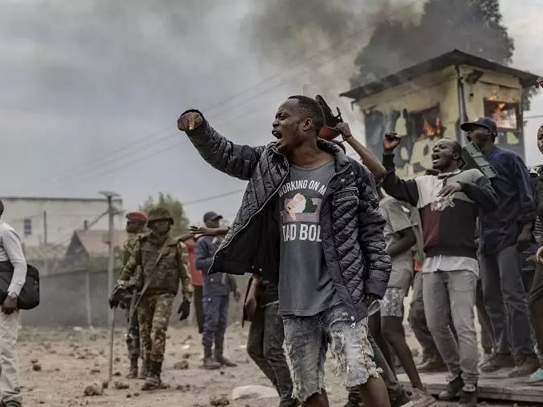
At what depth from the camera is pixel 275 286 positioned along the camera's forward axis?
613cm

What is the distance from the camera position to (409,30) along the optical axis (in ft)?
83.0

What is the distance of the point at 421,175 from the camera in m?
6.44

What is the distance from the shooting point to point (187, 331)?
2010 centimetres

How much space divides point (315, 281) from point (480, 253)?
127 inches

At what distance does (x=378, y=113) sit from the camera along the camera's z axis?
23071mm

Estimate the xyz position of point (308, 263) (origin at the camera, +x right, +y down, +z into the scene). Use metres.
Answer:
(0.19, 0.31, 4.01)

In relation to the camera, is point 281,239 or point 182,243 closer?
point 281,239

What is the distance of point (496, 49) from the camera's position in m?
25.6

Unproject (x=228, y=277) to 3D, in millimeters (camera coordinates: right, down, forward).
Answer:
(-702, 1202, 12573)

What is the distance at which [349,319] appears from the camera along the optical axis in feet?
12.8

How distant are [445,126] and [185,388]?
46.9 ft

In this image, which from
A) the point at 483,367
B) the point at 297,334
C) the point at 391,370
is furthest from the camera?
the point at 483,367

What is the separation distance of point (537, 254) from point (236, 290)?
798cm

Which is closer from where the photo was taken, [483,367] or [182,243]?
[483,367]

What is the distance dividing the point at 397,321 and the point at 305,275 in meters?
2.58

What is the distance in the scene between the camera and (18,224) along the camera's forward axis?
2669 inches

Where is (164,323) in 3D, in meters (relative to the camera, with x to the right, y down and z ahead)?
(-1.22, 1.37, 8.83)

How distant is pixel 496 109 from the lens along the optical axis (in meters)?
21.5

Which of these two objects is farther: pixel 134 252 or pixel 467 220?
pixel 134 252

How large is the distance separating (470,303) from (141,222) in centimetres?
591

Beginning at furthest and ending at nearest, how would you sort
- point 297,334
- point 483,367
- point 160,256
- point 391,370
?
point 160,256 > point 483,367 > point 391,370 > point 297,334

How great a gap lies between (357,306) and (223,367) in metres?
7.33
